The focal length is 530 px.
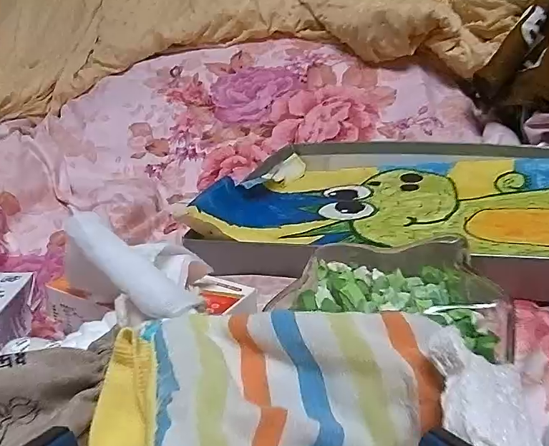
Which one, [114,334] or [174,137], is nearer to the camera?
[114,334]

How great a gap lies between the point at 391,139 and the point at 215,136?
0.741 ft

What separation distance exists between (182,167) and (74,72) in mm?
320

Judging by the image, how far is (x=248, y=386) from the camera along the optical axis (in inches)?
7.74

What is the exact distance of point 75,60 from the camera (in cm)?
82.5

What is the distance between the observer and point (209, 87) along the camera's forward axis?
0.73 metres

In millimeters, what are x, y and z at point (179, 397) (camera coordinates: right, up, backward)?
(-35, -65, -188)

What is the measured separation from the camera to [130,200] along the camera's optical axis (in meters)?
0.53

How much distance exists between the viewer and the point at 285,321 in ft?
0.71

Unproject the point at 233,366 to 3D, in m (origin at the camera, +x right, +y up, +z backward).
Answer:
(-0.016, -0.057, -0.205)

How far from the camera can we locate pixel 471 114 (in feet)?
2.28

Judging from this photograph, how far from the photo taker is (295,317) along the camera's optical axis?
0.22 m

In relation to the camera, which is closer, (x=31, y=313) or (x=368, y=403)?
(x=368, y=403)

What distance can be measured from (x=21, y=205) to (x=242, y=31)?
44.5cm

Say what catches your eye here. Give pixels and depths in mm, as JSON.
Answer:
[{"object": "towel", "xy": [278, 416], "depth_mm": 187}, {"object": "bedsheet", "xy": [256, 108], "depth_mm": 708}]

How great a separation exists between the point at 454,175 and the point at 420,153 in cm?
5.1

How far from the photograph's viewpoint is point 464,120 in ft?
2.25

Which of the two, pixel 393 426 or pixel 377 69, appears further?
pixel 377 69
